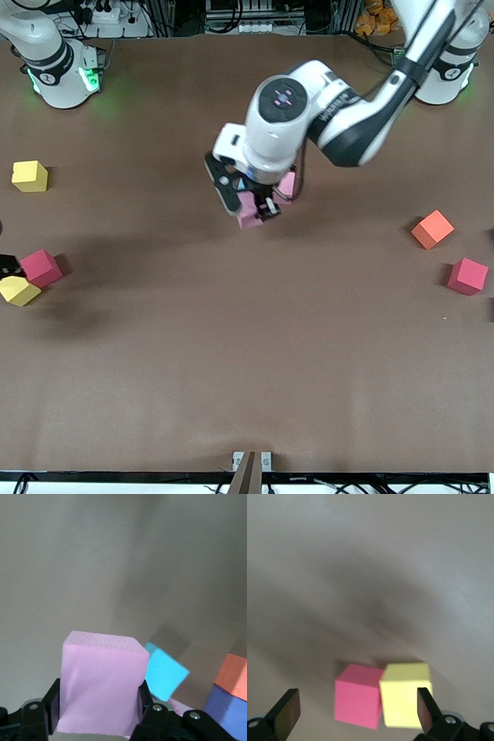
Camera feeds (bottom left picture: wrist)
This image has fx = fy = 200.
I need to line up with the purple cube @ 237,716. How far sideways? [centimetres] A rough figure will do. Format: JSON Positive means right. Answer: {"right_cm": 20}
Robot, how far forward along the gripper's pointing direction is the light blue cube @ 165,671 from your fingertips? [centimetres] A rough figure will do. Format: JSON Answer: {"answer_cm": 12}
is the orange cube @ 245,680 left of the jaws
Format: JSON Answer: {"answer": false}
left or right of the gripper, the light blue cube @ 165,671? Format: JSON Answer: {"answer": "right"}
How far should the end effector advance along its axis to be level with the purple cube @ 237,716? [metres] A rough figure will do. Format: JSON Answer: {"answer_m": 0.13}
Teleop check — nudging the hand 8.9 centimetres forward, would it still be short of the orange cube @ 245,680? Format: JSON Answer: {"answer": true}
